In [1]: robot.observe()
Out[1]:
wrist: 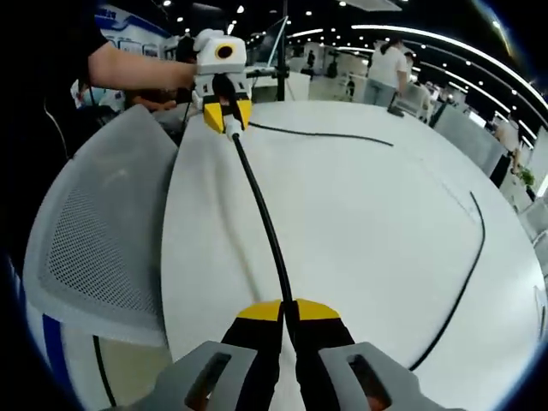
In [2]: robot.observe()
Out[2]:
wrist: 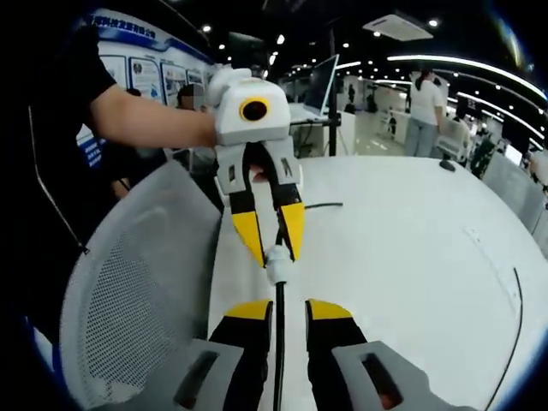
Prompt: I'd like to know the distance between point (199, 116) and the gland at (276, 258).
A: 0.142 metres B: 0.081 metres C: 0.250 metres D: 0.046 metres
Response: C

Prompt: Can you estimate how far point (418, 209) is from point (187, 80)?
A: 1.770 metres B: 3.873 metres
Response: B

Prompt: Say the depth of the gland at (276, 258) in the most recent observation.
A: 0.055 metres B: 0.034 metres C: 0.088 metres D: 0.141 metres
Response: D

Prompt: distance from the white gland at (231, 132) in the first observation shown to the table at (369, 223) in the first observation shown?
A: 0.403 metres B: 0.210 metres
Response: B

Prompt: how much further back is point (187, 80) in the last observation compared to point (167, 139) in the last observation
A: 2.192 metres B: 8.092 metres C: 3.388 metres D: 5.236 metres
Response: A

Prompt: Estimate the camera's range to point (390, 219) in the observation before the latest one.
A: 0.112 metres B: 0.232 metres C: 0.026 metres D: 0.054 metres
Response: B

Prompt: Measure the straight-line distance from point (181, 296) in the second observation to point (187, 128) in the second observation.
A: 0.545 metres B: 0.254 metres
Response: B

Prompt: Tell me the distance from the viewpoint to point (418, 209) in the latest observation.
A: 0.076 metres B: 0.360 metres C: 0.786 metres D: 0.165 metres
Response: B

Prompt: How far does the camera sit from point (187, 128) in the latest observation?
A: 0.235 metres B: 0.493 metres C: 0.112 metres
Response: A

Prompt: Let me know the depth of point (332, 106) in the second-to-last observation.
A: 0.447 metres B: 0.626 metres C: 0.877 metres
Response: B

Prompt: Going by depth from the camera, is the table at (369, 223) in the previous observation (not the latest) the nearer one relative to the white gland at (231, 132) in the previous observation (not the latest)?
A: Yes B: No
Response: B

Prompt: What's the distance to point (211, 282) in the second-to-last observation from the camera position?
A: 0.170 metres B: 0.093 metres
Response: A

